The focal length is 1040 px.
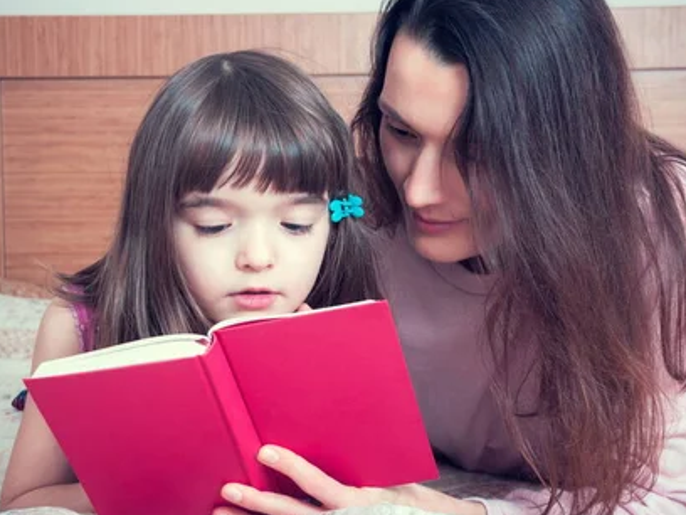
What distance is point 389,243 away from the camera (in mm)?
1439

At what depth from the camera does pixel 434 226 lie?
1.16m

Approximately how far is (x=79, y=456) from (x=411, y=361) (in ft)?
1.88

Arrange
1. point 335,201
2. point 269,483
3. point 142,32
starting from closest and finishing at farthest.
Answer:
point 269,483 → point 335,201 → point 142,32

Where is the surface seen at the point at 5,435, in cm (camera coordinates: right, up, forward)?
(-49, -26, 153)

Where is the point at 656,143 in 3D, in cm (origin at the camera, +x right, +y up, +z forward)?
(40, 14, 132)

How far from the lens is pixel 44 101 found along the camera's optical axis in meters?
2.66

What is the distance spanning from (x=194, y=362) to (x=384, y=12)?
0.59 metres

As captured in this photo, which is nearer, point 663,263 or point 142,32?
point 663,263

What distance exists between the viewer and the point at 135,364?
889 mm

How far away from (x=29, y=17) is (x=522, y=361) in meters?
1.84

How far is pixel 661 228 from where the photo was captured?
1179 mm

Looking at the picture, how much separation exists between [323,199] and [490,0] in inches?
11.5

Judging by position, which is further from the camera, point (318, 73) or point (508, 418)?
point (318, 73)

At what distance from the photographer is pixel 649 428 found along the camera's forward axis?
1141 millimetres

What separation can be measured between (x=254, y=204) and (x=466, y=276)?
35 cm

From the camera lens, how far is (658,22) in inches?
102

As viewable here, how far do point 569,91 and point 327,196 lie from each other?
304mm

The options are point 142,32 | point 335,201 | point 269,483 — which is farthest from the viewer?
point 142,32

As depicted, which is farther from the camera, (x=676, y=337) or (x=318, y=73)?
(x=318, y=73)

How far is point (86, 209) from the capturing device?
8.71 ft

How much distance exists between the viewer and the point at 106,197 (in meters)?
2.65

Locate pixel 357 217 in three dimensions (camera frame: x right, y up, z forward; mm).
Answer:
(18, 49, 1293)
